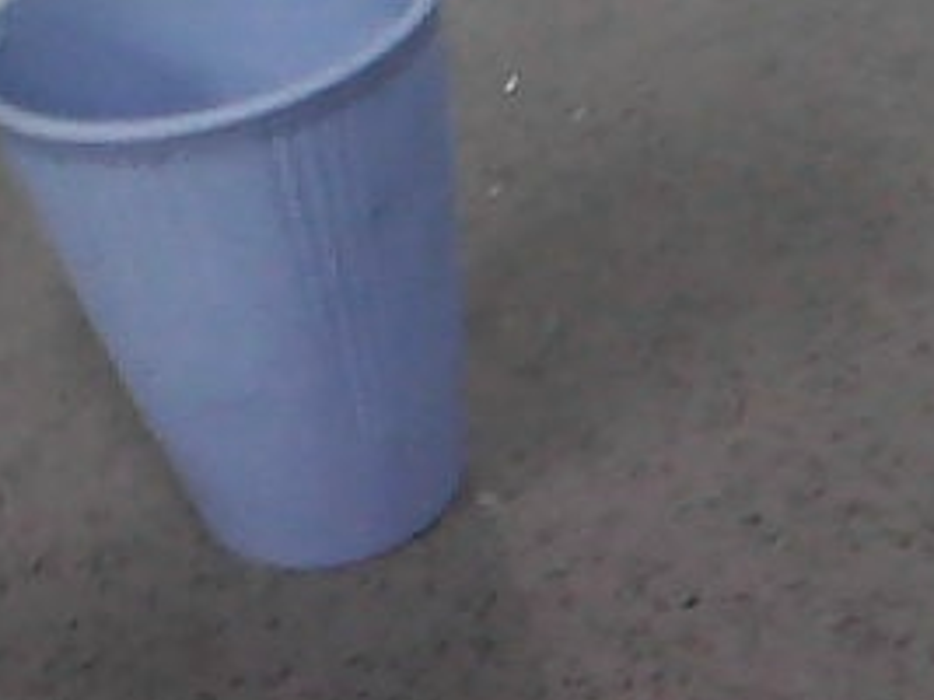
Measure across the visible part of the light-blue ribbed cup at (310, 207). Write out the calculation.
Actual size ~ 7.0 cm
Edges: (96, 327), (453, 128)
Apparent size = sqrt((453 - 96)**2 + (327 - 128)**2) = 409 px
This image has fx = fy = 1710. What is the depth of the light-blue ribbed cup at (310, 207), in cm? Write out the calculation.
Distance from the camera = focal length * actual size / apparent size = 1710 * 7.0 / 409 = 29.3 cm
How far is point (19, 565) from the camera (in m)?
0.352
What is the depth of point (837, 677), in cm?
29.1
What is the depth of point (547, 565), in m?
0.323
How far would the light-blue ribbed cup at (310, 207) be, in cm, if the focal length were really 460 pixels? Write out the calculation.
Distance from the camera = focal length * actual size / apparent size = 460 * 7.0 / 409 = 7.9 cm
